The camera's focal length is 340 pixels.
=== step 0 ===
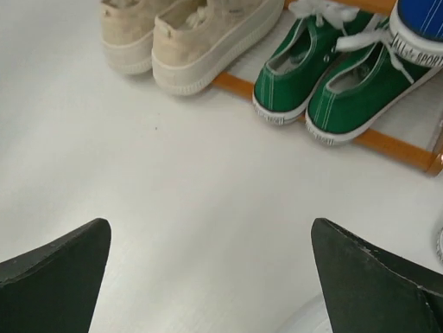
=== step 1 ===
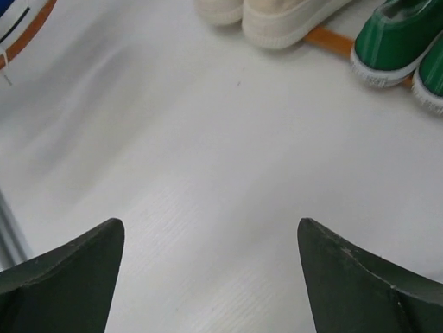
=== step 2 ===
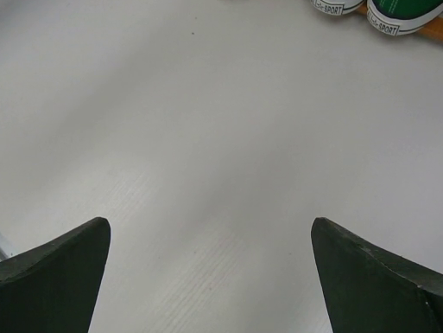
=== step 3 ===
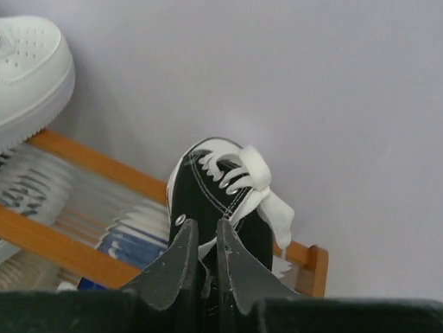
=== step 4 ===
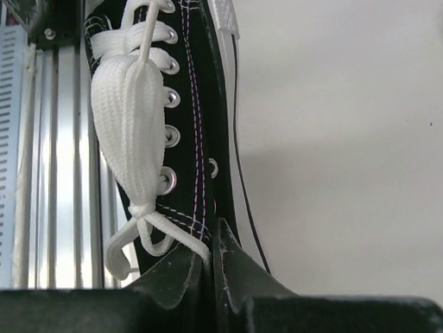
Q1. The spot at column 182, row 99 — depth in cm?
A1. 14.3

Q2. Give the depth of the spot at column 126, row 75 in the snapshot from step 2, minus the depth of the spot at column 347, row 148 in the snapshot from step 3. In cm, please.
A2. 13.6

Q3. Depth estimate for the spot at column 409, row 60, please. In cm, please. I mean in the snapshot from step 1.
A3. 33.0

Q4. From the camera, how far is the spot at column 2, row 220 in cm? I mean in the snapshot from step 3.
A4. 24.1

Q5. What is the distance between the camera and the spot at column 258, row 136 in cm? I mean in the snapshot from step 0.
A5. 43.4

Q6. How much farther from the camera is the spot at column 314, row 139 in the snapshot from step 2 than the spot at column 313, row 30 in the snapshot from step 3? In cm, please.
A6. 10.9

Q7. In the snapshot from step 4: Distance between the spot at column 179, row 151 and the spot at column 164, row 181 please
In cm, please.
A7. 1.4

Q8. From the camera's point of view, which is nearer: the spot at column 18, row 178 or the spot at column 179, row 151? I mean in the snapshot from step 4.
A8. spot at column 179, row 151

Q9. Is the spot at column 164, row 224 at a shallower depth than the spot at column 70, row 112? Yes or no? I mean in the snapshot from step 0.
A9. yes

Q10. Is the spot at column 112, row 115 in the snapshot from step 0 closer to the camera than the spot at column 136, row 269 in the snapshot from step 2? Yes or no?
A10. no

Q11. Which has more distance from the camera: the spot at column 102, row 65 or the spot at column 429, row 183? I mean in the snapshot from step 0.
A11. spot at column 102, row 65

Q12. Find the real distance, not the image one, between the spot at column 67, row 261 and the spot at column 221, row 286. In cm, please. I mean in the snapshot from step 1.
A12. 26.1

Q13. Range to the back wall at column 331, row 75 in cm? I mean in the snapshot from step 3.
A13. 26.2

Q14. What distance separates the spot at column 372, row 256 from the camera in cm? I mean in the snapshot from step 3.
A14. 35.2

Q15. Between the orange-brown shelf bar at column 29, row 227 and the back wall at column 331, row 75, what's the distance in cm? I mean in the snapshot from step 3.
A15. 25.3

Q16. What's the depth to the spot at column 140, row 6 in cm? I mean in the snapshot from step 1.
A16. 56.6

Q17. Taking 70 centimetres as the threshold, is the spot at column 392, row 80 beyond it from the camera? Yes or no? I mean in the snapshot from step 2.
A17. no

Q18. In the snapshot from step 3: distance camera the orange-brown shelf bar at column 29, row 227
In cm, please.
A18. 24.4

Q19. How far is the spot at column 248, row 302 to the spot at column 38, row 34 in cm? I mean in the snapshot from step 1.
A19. 59.0

